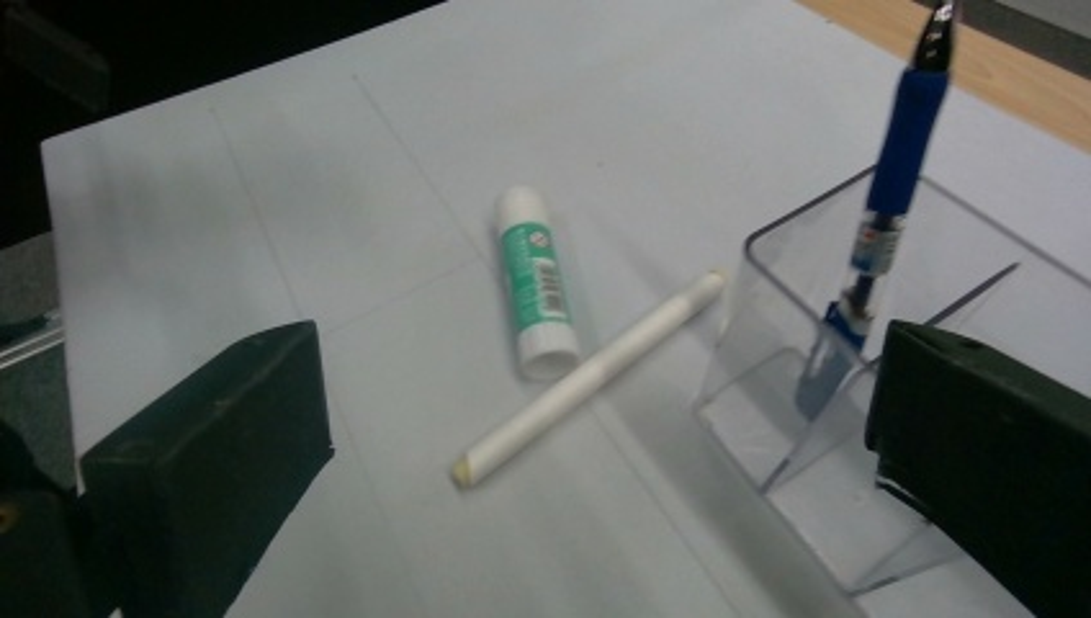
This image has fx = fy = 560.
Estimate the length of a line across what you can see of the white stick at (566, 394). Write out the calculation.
Actual size ≈ 14.8 cm
Endpoints: (454, 480), (722, 276)
Apparent size = √((722 − 454)² + (480 − 276)²) = 337 px
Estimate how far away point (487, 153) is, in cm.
33.2
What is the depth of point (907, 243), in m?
0.167
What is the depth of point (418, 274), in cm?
28.4
